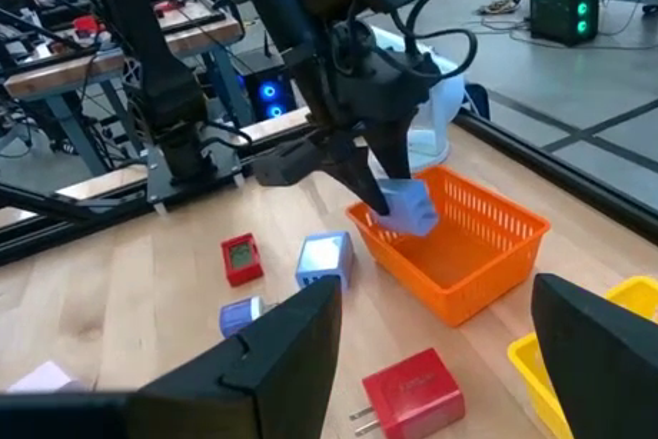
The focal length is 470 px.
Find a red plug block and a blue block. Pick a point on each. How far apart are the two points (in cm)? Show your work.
Red plug block: at (415, 395), depth: about 30.0 cm
Blue block: at (411, 219), depth: about 39.9 cm
Gap in the image plane: about 11.3 cm
Depth gap = 39.9 - 30.0 = 9.9 cm
Total distance = sqrt(gap in the image plane^2 + depth gap^2) = sqrt(11.3^2 + 9.9^2) = 15.0 cm
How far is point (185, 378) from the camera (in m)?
0.061
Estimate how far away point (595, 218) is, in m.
0.452
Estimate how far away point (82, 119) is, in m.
1.656
